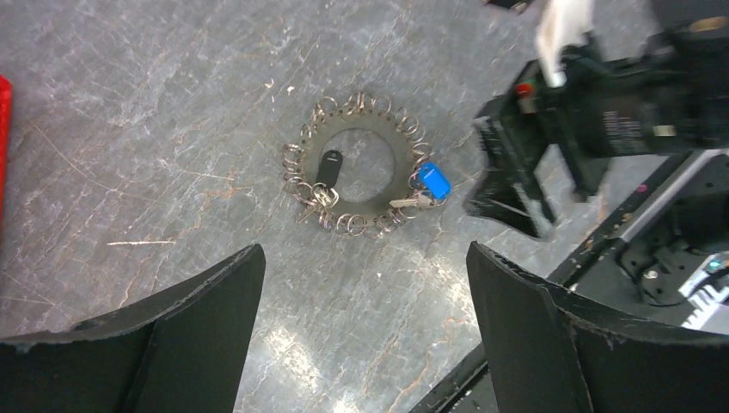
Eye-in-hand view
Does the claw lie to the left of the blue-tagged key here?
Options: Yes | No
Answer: Yes
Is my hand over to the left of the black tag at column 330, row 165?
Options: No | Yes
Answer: No
